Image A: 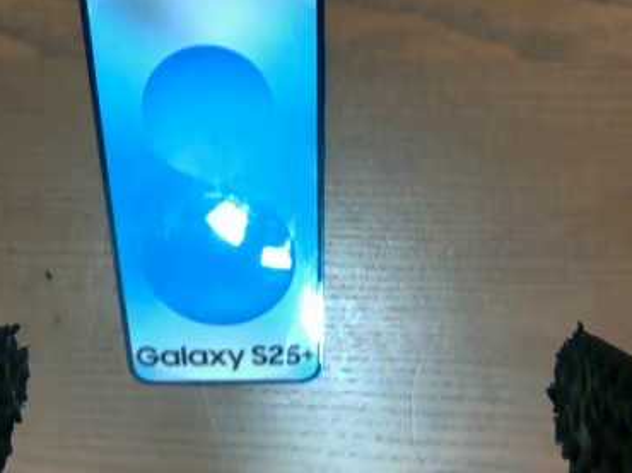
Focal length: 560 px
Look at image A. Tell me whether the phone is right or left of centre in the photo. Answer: left
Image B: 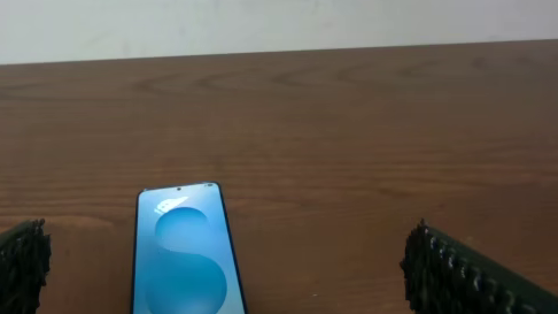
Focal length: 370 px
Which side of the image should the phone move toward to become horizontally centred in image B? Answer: right
